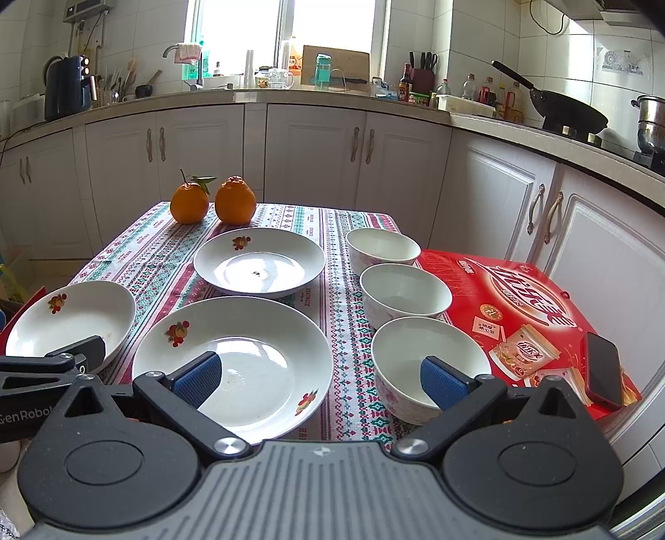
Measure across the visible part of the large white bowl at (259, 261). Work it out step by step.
True size ~ 18.1 cm
Opposite edges: (195, 255), (323, 268)
Size in the image = sqrt((323 - 195)**2 + (268 - 255)**2) = 129 px
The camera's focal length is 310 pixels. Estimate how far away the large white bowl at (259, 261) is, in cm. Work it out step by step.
Depth = focal length * true size / size in the image = 310 * 18.1 / 129 = 43.5 cm
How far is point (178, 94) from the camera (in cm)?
91.7
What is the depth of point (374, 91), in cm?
135.7
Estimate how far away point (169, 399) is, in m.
0.07
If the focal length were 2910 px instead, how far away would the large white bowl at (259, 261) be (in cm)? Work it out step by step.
Depth = focal length * true size / size in the image = 2910 * 18.1 / 129 = 408.3 cm
